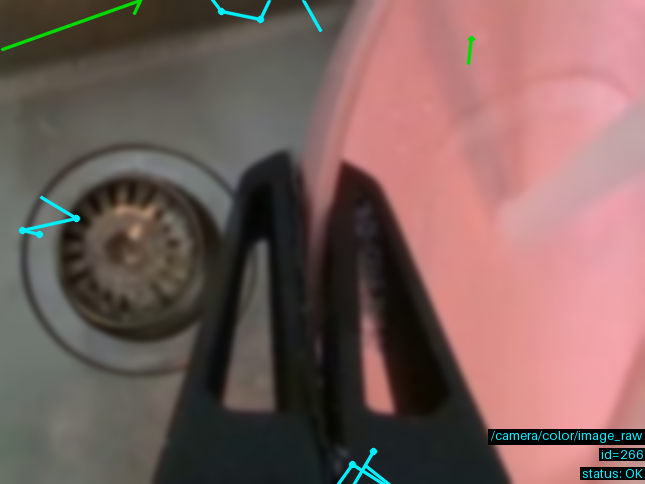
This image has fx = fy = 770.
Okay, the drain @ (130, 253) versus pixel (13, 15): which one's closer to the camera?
Pixel (13, 15)
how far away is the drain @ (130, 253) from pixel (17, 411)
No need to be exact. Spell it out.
Nine centimetres
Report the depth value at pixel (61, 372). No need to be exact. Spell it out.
Thirty-four centimetres
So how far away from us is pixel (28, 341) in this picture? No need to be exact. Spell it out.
Thirty-three centimetres
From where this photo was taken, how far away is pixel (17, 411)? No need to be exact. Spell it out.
Thirty-three centimetres
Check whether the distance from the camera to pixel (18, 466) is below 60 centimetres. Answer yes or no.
Yes
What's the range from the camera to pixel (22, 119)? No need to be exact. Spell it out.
Thirty-five centimetres
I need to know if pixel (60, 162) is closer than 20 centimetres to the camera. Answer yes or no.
No
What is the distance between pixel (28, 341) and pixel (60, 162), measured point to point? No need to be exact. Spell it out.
Nine centimetres
